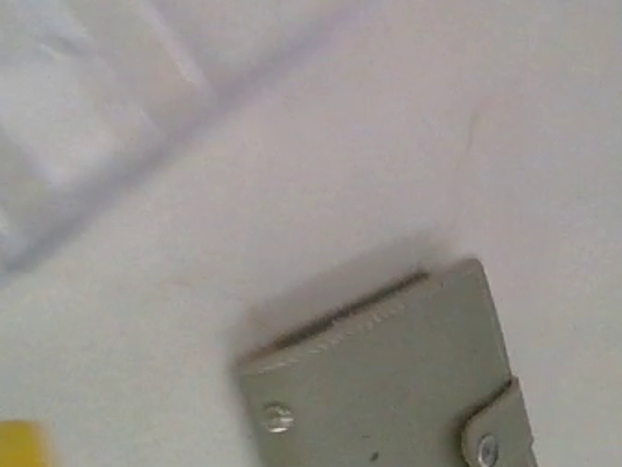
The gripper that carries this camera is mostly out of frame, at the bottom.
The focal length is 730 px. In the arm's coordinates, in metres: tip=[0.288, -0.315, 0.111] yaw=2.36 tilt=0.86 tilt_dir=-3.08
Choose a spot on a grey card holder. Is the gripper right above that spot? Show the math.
Grey card holder: pixel (386, 410)
Where the gripper would land: (107, 384)
Error right in the image: about 0.072 m
Error up in the image: about -0.012 m
Image right, in the arm's axes = (cos(yaw), sin(yaw)) = (cos(2.36), sin(2.36)) = (-0.710, 0.704)
Image up, in the arm's axes = (-sin(yaw), cos(yaw)) = (-0.704, -0.710)
Move = error right * image right + error up * image up = 0.072 * (-0.710, 0.704) + (-0.012) * (-0.704, -0.710) = (-0.043, 0.059) m
New position = tip + move = (0.288, -0.315) + (-0.043, 0.059) = (0.245, -0.256) m
Length of the move = sqrt((-0.043)^2 + 0.059^2) = 0.073 m
Lined up (within 0.02 m)? 0.073 >= 0.02, so no
